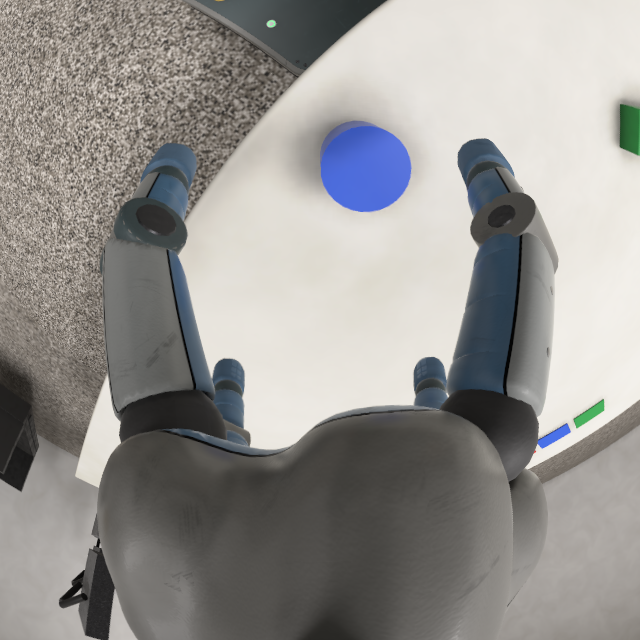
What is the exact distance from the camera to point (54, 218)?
942mm

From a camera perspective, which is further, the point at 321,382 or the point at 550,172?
the point at 321,382

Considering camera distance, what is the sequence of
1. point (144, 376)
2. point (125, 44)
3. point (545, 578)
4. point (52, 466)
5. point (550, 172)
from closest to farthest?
point (144, 376)
point (550, 172)
point (125, 44)
point (52, 466)
point (545, 578)

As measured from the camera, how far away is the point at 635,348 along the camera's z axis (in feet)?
1.274

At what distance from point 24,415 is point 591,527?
7128 millimetres

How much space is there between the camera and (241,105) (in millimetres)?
764

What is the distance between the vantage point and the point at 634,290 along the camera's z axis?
0.973 ft

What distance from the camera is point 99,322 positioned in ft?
4.396

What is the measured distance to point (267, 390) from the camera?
417mm

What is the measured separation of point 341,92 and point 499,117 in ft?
0.438

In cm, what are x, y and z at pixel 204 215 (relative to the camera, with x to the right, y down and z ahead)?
(-10.3, -9.3, 25.0)

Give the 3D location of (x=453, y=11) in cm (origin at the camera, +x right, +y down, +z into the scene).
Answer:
(10.0, -23.2, 13.1)

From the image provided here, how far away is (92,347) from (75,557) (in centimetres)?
317.9

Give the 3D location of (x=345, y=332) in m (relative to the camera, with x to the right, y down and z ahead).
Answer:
(0.029, 0.014, 0.344)

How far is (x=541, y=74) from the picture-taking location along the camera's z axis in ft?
0.499

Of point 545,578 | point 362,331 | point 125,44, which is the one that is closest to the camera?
point 362,331

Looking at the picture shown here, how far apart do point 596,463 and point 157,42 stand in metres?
6.681

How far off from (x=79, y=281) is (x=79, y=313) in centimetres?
23.4

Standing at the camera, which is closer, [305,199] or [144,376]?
[144,376]

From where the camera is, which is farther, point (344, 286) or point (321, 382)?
point (321, 382)

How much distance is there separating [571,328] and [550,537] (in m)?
5.777

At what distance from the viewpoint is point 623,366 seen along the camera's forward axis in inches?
16.72

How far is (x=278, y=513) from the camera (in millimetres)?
30
